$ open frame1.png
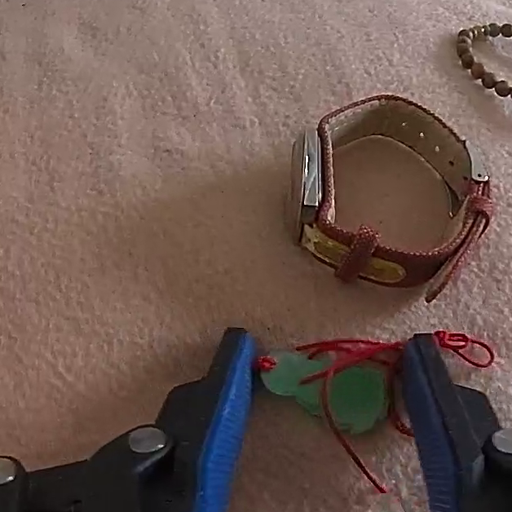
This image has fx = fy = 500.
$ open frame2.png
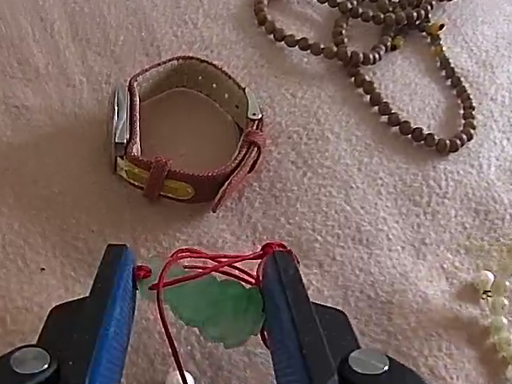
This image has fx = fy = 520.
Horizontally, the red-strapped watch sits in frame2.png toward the left.
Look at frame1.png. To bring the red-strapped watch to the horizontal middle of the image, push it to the left.
